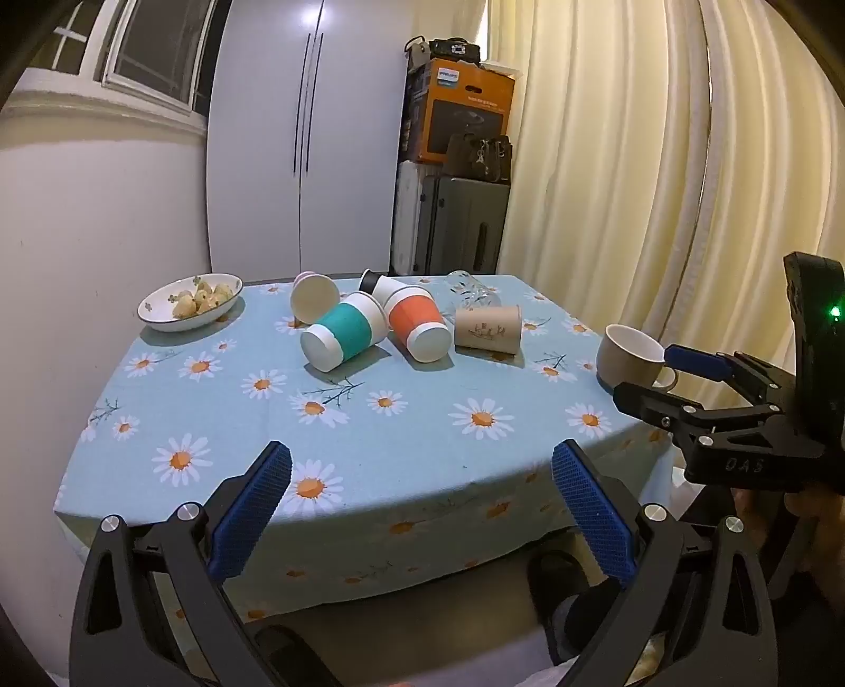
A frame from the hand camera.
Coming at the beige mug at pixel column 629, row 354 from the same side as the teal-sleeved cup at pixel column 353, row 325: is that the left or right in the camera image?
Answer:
left
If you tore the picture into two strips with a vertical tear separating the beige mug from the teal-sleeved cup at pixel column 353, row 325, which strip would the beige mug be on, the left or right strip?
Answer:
right
